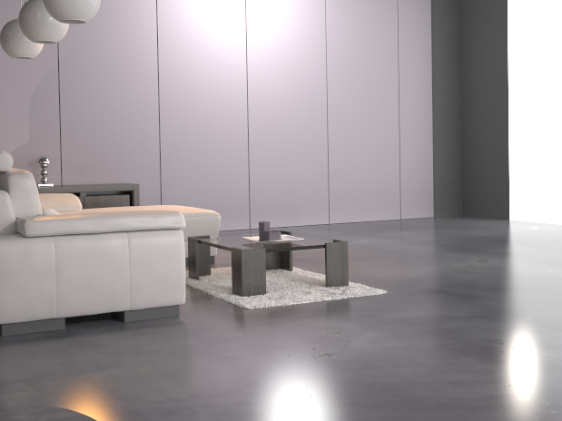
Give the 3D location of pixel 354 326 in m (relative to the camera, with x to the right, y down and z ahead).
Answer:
(0.35, 0.54, 3.80)

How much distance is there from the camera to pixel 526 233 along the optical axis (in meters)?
7.82

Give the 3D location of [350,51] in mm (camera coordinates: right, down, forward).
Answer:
(819, -1866, 9327)

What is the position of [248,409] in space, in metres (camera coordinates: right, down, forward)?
(-0.10, 0.64, 2.61)

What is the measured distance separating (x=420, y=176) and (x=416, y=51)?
1539 millimetres

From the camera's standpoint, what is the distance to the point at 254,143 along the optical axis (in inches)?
349

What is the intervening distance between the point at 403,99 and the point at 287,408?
24.6ft

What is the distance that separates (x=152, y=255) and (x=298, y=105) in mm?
5297

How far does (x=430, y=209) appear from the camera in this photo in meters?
9.95

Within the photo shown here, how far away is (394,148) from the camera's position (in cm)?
966

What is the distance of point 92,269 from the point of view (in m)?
3.90

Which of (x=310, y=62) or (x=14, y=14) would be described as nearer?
(x=14, y=14)

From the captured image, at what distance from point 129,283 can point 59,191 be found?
386 centimetres

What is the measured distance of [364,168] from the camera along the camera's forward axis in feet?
31.2

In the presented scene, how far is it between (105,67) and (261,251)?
420 centimetres

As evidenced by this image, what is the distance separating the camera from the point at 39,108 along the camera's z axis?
7.85m

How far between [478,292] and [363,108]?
5115 millimetres

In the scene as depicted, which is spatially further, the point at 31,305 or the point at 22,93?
the point at 22,93

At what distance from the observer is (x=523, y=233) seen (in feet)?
25.7

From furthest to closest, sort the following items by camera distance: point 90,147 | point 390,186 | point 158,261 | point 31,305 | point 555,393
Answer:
point 390,186, point 90,147, point 158,261, point 31,305, point 555,393

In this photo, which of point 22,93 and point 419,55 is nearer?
point 22,93

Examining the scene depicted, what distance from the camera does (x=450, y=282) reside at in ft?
16.4

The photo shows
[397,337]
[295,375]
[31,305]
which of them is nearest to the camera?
[295,375]
